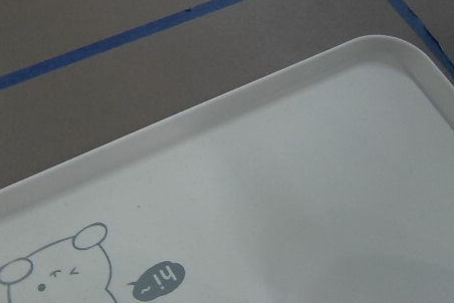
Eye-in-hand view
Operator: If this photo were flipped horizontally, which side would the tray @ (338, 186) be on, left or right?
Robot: Left
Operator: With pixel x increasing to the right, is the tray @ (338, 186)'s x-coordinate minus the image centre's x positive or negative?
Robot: Positive
